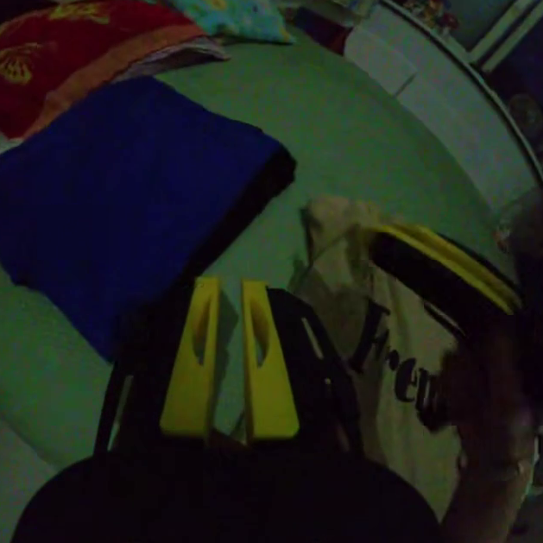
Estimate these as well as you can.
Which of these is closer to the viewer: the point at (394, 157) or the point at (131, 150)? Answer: The point at (131, 150).
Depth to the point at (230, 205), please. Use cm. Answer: 30.1 centimeters.
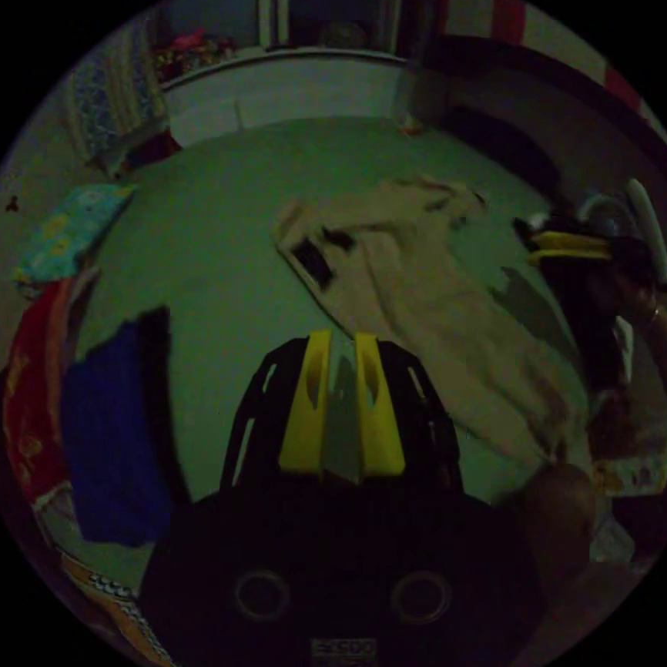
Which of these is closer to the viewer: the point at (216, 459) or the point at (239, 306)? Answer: The point at (216, 459).
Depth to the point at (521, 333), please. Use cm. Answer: 33.7 centimeters.
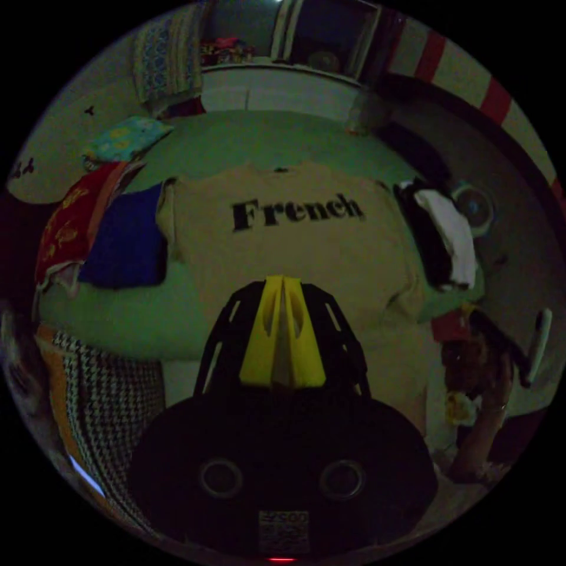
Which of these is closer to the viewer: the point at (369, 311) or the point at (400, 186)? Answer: The point at (369, 311).
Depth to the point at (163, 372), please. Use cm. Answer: 75.0 centimeters.
